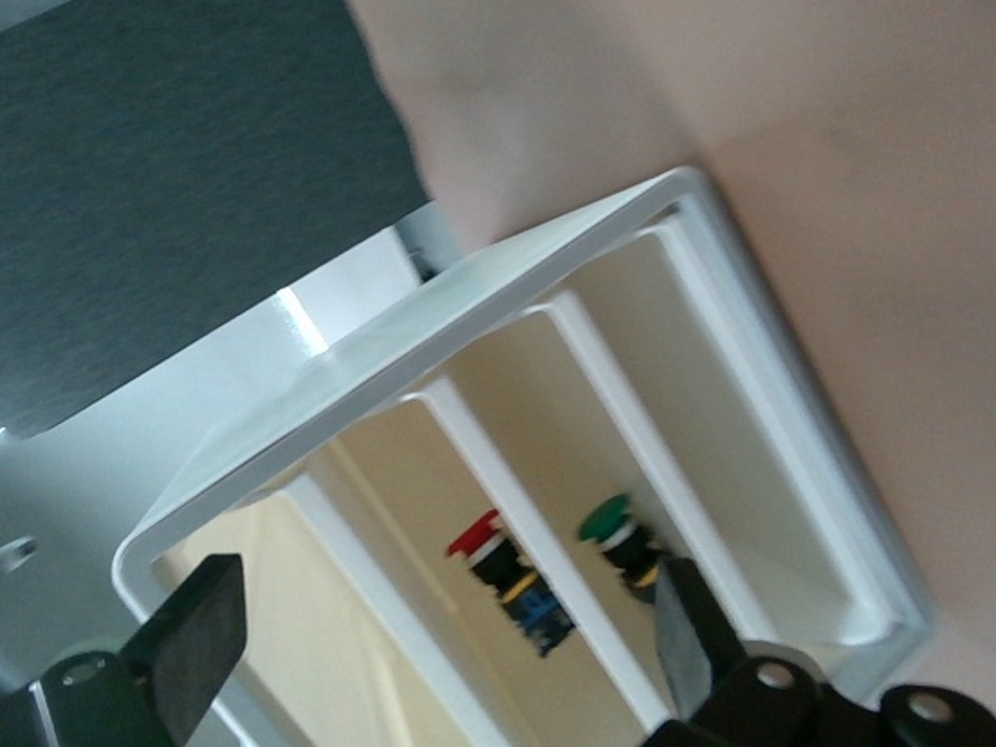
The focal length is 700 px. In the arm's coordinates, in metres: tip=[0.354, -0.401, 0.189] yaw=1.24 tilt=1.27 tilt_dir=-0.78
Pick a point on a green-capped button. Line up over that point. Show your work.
Green-capped button: pixel (619, 540)
Going straight down, the gripper lands at: (978, 190)
Gap right in the picture ~ 0.006 m (measured parallel to the ground, though from here the point appears left of the landing spot)
Gap up in the picture ~ -0.241 m
Picture right, in the arm's axes = (cos(yaw), sin(yaw)) = (cos(1.24), sin(1.24)) = (0.325, 0.946)
Picture up, in the arm's axes = (-sin(yaw), cos(yaw)) = (-0.946, 0.325)
Move = gap right * picture right + gap up * picture up = 0.006 * (0.325, 0.946) + (-0.241) * (-0.946, 0.325) = (0.230, -0.073) m
Target = tip + move = (0.354, -0.401) + (0.230, -0.073) = (0.584, -0.474) m
Distance to move = sqrt(0.230**2 + (-0.073)**2) = 0.241 m
Already lined up (within 0.02 m)? 0.241 >= 0.02, so no
